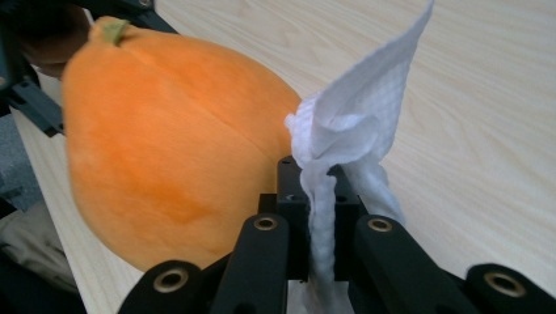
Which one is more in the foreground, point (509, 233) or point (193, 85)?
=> Point (193, 85)
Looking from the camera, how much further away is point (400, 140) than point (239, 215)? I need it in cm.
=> 10 cm
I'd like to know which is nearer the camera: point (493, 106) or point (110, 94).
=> Point (110, 94)
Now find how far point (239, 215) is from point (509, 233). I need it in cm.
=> 15 cm
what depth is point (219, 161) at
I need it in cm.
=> 11 cm
